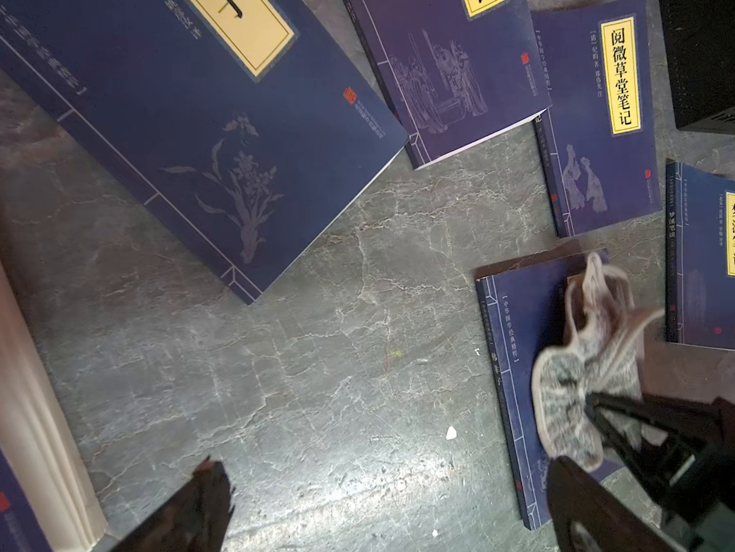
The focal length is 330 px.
If arms enter from the left and right edges of the photo and the nearer arm always does the grasp, should the right arm take the grey cloth at 594,365?
1) no
2) yes
2

Is a small rightward camera yaw a good way to centre the book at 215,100?
1) no
2) yes
1

Was the camera aimed too far right to have the grey cloth at 594,365 centred?
1) no
2) yes
1

